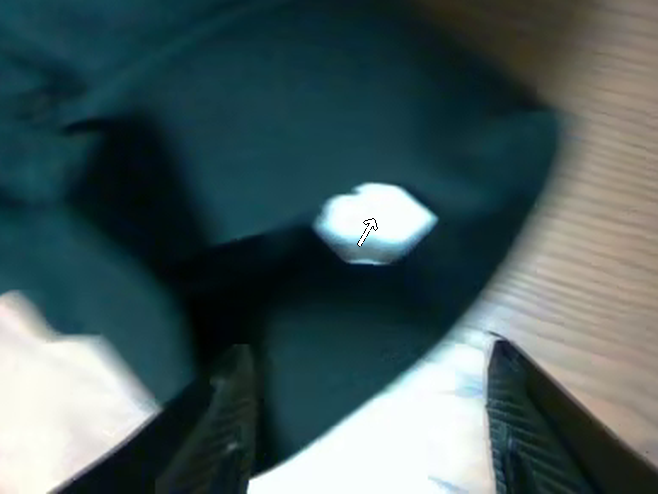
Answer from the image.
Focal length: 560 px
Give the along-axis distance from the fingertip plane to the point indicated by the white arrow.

About 4.8 in.

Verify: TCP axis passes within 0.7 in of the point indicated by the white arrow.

No.

